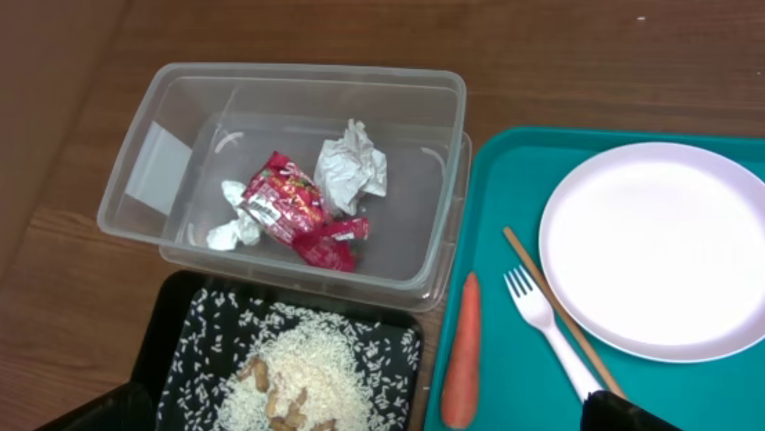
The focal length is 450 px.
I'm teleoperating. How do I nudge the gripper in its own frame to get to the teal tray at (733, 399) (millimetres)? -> The fingertips will meet the teal tray at (733, 399) after a gripper-frame move of 274 millimetres to the right, 175 millimetres down and 179 millimetres forward.
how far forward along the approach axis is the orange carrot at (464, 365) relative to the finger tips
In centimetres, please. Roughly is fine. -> Something like 22 centimetres.
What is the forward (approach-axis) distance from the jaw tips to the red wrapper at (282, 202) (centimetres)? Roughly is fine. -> The red wrapper at (282, 202): 33 centimetres.
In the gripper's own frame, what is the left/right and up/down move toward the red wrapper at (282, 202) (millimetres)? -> It's 82 millimetres to the left and 73 millimetres down.
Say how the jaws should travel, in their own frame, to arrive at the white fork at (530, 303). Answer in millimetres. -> In the end effector's own frame, reaching the white fork at (530, 303) takes a move of 139 millimetres to the right, 137 millimetres down and 254 millimetres forward.
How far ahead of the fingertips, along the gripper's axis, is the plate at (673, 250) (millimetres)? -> The plate at (673, 250) is 263 millimetres ahead.
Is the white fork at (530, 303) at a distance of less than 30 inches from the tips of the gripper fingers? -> yes
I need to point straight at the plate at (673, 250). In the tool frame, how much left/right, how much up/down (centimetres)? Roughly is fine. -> Aligning the claw with the plate at (673, 250) in the end effector's frame takes 25 centimetres to the right and 9 centimetres down.
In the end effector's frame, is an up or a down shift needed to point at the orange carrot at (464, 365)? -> It's down in the gripper's frame.
